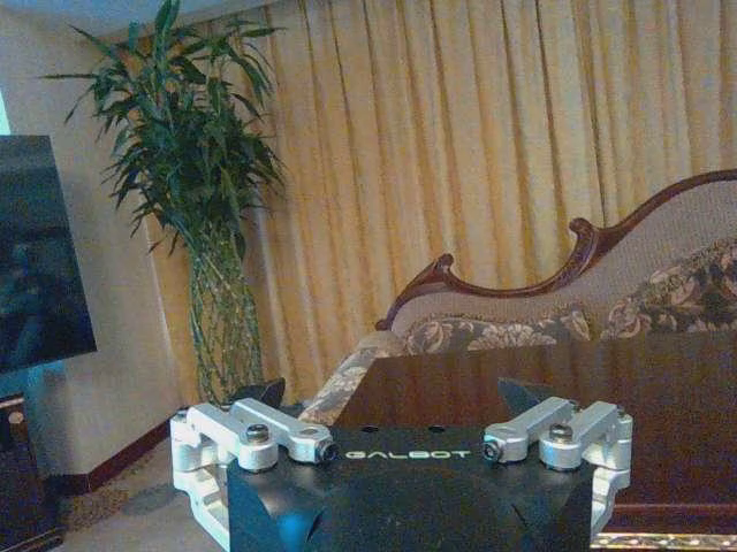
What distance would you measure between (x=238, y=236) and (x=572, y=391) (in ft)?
6.182

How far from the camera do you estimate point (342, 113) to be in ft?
8.203

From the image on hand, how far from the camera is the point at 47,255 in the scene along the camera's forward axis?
1.888 m

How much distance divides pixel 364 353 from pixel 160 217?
1.156 metres

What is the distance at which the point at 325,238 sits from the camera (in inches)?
103.25

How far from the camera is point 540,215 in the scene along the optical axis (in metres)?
2.343

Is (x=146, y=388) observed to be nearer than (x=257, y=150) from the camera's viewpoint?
No

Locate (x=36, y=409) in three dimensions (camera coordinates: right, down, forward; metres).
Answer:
(-1.618, 0.624, 2.171)

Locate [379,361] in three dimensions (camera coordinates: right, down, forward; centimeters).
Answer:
(1.6, 14.8, 83.5)

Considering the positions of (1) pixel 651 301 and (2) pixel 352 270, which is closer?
(1) pixel 651 301

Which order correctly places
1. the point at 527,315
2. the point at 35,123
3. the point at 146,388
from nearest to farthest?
the point at 527,315, the point at 35,123, the point at 146,388

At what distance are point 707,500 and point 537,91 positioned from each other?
2290 mm

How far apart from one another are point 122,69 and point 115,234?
3.210 ft

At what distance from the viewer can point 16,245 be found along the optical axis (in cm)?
180.6

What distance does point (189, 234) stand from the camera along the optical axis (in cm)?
198.2

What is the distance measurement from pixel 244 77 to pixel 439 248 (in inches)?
57.82

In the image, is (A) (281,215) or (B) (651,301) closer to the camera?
(B) (651,301)

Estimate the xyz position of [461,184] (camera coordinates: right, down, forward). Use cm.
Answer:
(48.2, -51.7, 241.9)

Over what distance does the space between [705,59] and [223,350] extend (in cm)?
267.1

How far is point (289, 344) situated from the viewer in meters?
2.735

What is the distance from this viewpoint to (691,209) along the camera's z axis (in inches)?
68.20

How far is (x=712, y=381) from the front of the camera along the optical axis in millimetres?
552

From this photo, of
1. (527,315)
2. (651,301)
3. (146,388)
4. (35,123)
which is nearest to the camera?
(651,301)
